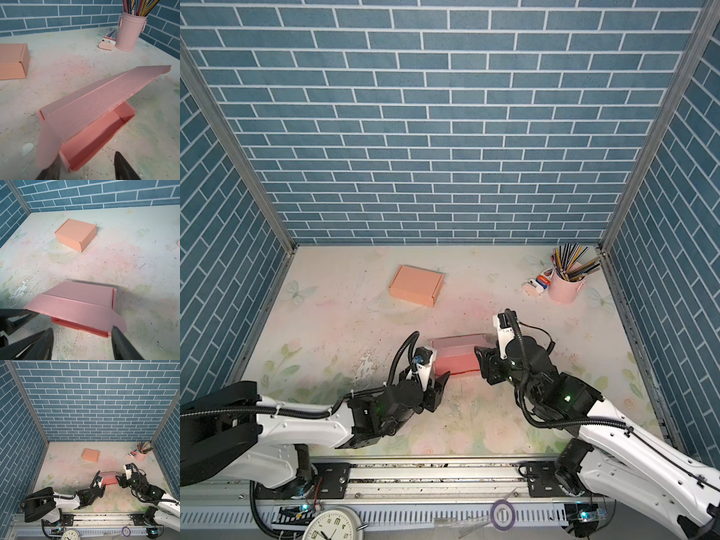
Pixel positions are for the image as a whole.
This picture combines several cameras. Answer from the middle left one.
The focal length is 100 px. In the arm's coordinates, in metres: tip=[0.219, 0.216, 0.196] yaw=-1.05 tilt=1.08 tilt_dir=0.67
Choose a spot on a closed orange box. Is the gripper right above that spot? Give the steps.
Closed orange box: at (76, 234)
Where the gripper would land: (101, 341)
Offset right in the image ≈ -0.052 m
Offset up in the image ≈ 0.339 m
Image right, in the arm's axes = (cos(yaw), sin(yaw)) = (cos(-1.05), sin(-1.05)) = (0.498, -0.867)
Image up, in the arm's axes = (-sin(yaw), cos(yaw)) = (0.867, 0.498)
Move = offset right × image right + offset up × image up = -0.052 × (0.498, -0.867) + 0.339 × (0.867, 0.498) = (0.268, 0.214) m
Target = tip + move = (0.219, 0.216) + (0.268, 0.214) = (0.487, 0.430) m
Length of the move = √(0.268² + 0.214²) = 0.343 m
Lined up (within 0.02 m)? 0.343 ≥ 0.02, so no
